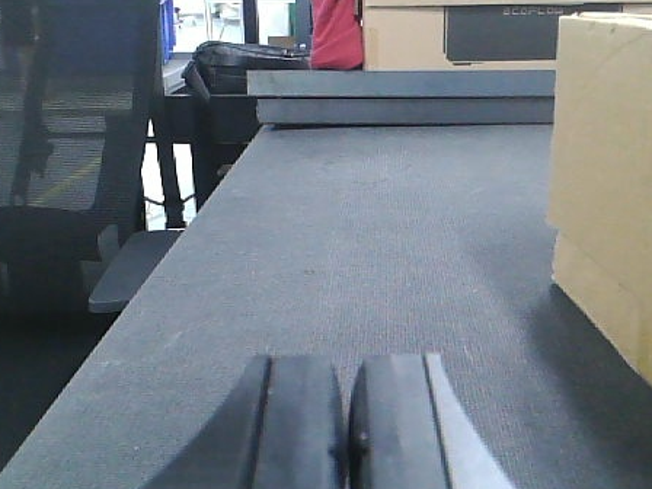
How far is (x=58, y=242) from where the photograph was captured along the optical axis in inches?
48.77

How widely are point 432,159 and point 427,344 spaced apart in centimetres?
45.9

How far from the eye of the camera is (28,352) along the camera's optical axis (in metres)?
1.135

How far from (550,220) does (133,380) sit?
304 millimetres

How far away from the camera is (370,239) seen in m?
0.638

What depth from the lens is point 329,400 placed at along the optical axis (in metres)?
0.091

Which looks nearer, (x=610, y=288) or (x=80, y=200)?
(x=610, y=288)

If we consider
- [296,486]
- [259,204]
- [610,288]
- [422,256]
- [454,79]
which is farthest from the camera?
[454,79]

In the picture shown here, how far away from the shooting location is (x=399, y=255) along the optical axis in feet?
1.974

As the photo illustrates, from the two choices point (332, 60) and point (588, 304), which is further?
point (332, 60)

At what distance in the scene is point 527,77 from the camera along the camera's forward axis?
3.409 feet

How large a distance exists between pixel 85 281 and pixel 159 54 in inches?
16.19

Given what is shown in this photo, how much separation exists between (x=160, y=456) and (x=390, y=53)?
0.813 meters

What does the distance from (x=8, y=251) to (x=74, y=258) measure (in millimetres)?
111

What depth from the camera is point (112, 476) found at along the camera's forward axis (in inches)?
13.94

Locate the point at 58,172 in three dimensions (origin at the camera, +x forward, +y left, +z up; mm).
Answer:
(1216, 450, 122)

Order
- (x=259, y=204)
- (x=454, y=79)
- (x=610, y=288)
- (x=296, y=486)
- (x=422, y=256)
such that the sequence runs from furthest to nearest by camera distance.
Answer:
(x=454, y=79)
(x=259, y=204)
(x=422, y=256)
(x=610, y=288)
(x=296, y=486)

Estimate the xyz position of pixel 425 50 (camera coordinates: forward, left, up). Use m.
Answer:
(1.055, -0.149, 0.290)

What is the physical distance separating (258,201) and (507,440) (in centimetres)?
44.9

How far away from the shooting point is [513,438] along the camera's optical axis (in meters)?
0.366

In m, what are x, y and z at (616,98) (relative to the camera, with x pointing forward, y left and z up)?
(0.398, -0.162, 0.082)

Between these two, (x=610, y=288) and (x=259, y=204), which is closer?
(x=610, y=288)

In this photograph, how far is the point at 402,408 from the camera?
0.090 meters
